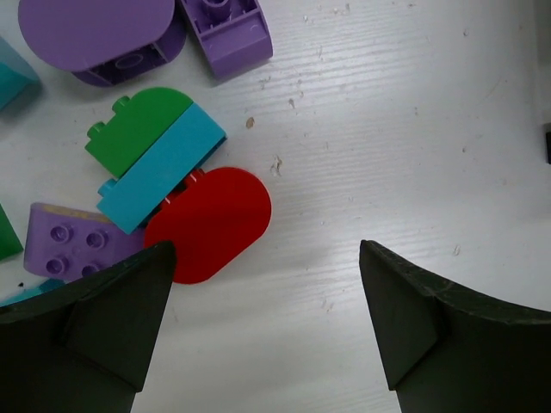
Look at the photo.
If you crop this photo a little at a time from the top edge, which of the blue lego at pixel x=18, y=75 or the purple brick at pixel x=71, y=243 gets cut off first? The blue lego.
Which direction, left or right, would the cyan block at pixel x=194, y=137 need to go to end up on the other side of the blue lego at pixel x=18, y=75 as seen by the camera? Left.
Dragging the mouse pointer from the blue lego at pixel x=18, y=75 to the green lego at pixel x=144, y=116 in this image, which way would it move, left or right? Right.
